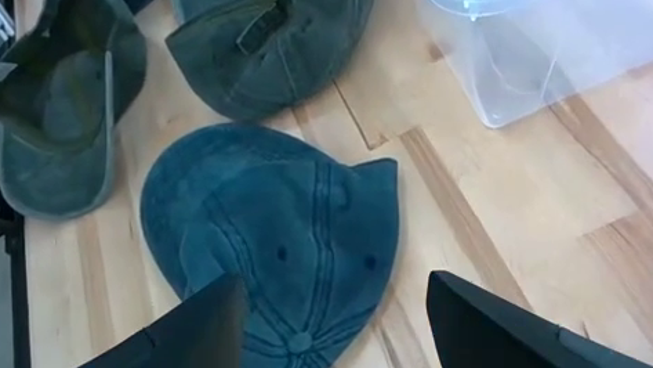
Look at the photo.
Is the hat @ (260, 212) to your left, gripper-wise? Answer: Yes
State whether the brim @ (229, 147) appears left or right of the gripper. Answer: Left
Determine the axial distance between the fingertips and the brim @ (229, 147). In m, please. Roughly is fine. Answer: 0.27 m
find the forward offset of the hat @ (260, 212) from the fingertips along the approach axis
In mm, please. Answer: 213 mm
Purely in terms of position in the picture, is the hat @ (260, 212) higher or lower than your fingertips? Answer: Higher
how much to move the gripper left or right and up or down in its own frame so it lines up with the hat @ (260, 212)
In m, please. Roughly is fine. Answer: 0.04 m left / 0.05 m down
